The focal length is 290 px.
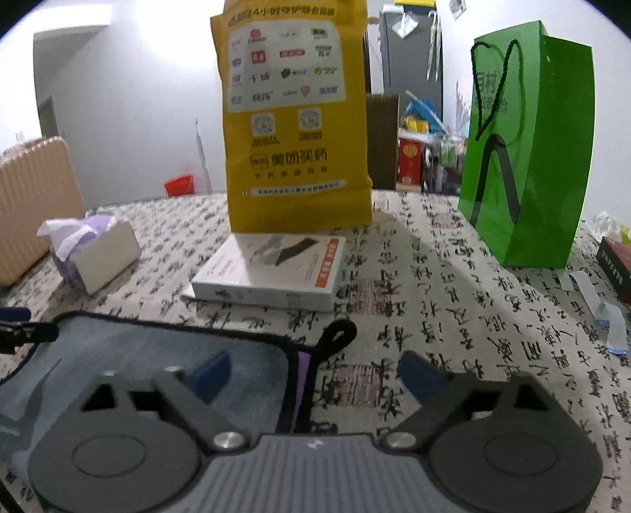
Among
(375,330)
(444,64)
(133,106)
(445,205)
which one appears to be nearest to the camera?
(375,330)

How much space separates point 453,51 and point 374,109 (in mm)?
1700

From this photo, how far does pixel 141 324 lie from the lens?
0.228 metres

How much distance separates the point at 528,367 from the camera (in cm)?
17.2

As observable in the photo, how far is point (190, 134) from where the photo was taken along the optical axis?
7.786ft

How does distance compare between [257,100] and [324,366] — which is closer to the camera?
[324,366]

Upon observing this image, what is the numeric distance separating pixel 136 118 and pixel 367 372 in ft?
11.029

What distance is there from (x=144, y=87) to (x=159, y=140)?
63.1cm

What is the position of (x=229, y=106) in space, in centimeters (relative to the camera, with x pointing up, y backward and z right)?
(18.4, -25.4, -9.2)

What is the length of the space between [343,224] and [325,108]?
0.471ft

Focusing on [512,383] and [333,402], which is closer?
[512,383]

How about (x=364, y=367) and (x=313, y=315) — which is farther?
(x=313, y=315)

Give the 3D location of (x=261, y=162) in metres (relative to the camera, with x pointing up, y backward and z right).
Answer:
(0.128, -0.287, -0.059)

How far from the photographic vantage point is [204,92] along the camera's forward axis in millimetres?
2112

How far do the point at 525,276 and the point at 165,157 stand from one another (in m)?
3.171

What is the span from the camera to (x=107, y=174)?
2677 millimetres

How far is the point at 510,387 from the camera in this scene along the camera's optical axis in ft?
0.228

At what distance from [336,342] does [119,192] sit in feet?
12.226

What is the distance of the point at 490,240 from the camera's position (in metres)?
0.304

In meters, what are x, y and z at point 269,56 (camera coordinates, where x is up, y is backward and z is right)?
(0.211, -0.209, -0.045)

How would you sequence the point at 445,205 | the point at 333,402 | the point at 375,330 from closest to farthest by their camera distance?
1. the point at 333,402
2. the point at 375,330
3. the point at 445,205

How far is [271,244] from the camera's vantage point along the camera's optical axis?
29.7cm

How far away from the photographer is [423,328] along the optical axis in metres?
0.219
